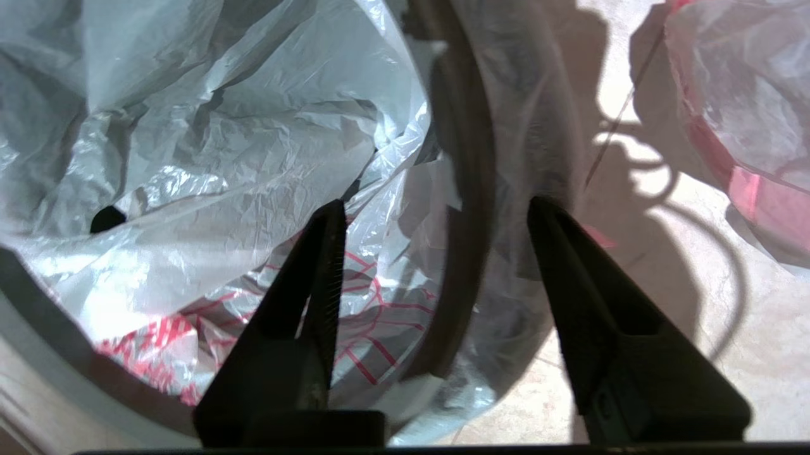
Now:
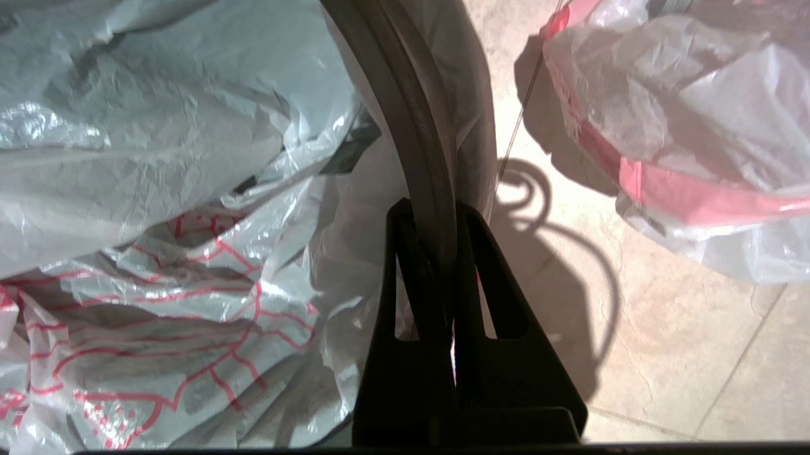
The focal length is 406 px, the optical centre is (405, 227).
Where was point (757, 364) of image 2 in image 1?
out of view
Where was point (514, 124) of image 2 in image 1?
[621, 102]
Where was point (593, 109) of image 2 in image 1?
[710, 105]
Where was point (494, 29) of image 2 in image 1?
[609, 1]
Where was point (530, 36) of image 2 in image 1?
[653, 5]
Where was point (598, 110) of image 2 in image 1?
[716, 108]
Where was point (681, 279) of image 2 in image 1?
[809, 296]
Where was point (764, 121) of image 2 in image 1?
out of view
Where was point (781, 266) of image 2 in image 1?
out of view
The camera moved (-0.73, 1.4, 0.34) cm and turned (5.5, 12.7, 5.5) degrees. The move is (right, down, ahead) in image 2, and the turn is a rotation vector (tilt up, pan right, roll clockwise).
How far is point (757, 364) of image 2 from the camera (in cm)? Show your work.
Same point in image 1: out of view, so can't triangulate
Estimated depth ≈ 41.2 cm
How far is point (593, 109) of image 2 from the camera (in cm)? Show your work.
Same point in image 1: (710, 105)
Lens distortion: small
Without the rotation = (710, 105) rotated by (-5.5, -12.7, -5.5) degrees = (573, 138)
Parallax in y = 138 − 109 = 29 px
Pixels from centre = 138 − 227 = -89 px
Depth = (focal length × move down − pixels from centre × move ahead) / parallax = (406 × 1.4 − (-89) × 0.34) / 29 = (568.4 − (-30.26)) / 29 = 598.66 / 29 = 20.6 cm
